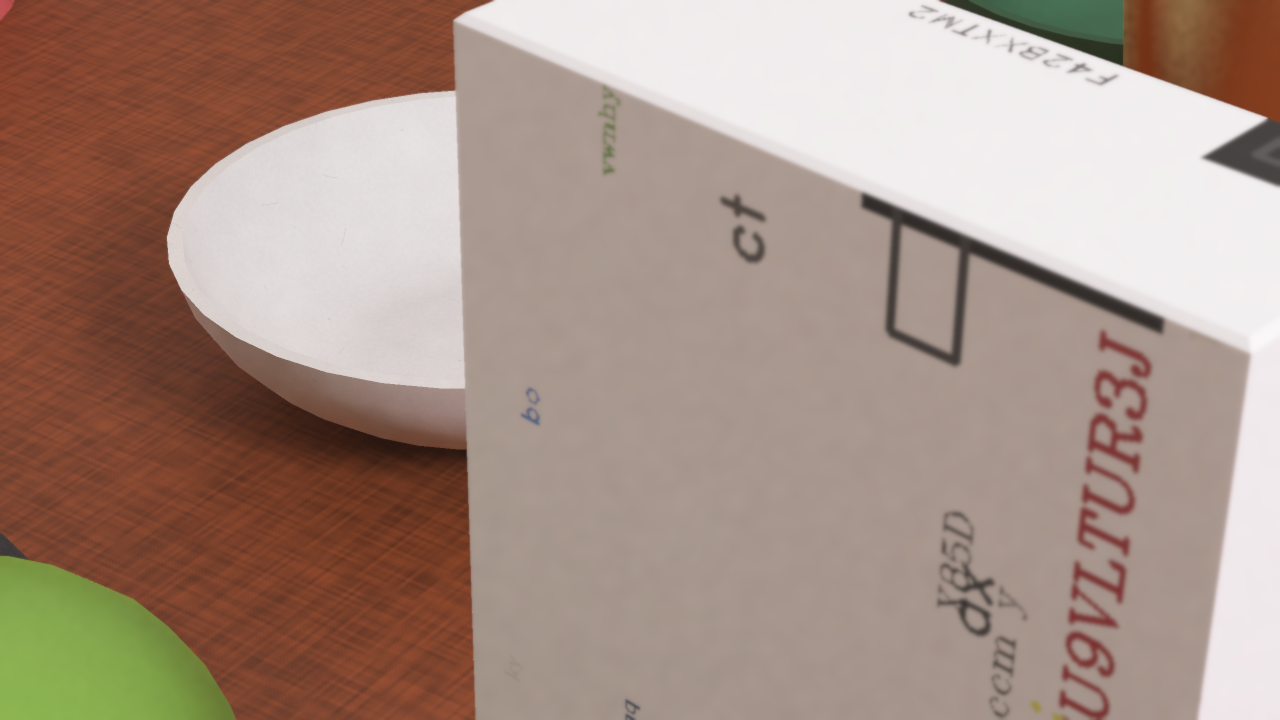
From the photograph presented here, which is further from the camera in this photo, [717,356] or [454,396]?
[454,396]

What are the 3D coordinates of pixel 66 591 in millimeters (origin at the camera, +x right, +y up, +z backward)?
(-77, -31, -357)

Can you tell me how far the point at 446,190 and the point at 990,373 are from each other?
36.3 centimetres

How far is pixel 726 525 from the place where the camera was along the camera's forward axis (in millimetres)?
256

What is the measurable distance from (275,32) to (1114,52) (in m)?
0.216

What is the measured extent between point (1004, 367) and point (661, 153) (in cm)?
4.0

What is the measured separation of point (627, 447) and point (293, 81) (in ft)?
1.359

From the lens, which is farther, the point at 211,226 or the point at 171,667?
the point at 211,226

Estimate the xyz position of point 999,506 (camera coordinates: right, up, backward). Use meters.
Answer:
(0.031, -0.013, -0.229)

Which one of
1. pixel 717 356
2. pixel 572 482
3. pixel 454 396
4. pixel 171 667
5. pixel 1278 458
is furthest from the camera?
pixel 454 396

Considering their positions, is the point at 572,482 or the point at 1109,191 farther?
the point at 572,482

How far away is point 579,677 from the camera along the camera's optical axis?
28.3 cm

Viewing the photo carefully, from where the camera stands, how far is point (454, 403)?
18.82 inches

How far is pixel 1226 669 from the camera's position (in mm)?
223

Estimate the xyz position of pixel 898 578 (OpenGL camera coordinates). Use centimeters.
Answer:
(2.3, -2.0, -24.2)

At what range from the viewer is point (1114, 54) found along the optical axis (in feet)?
2.011

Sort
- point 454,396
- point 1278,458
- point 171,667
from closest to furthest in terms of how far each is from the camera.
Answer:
1. point 1278,458
2. point 171,667
3. point 454,396

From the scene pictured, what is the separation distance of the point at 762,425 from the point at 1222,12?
0.941 ft

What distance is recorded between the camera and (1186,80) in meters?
0.520

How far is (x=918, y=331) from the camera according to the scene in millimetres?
228

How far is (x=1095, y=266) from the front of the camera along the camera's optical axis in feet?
0.702

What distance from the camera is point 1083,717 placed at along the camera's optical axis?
232 millimetres

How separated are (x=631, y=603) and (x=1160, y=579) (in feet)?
0.225
